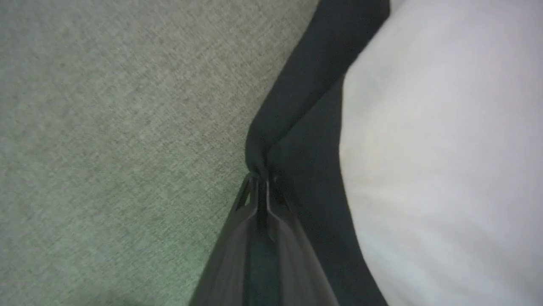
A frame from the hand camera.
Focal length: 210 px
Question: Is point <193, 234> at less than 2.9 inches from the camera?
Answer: No

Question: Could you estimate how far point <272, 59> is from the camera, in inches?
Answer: 3.9

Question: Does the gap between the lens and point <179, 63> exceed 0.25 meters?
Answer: No

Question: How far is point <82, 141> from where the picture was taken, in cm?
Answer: 10.4

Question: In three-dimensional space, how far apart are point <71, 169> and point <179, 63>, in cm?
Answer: 7.8

